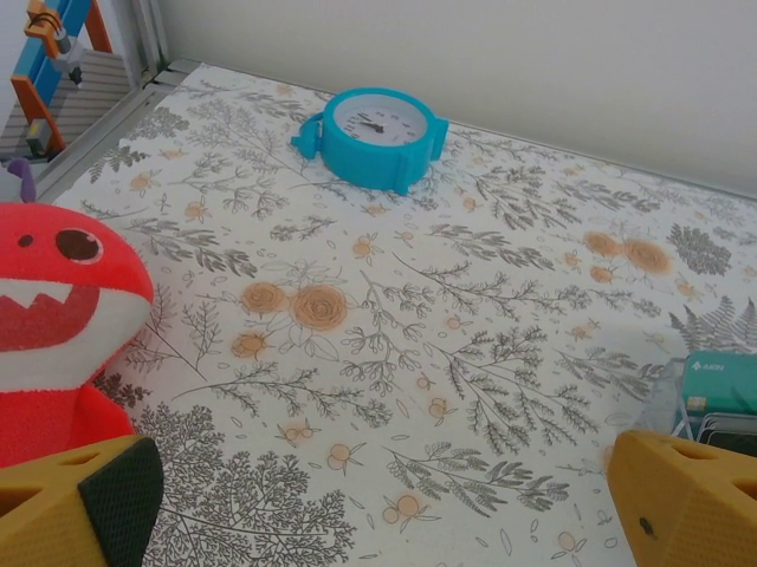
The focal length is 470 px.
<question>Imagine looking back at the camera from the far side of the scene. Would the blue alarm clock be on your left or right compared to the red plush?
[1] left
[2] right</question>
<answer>1</answer>
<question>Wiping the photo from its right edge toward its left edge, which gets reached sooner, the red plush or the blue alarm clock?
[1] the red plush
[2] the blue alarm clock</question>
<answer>2</answer>
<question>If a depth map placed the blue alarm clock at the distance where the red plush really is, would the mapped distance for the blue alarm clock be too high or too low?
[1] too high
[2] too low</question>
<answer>2</answer>
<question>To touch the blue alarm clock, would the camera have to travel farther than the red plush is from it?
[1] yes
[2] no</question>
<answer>1</answer>
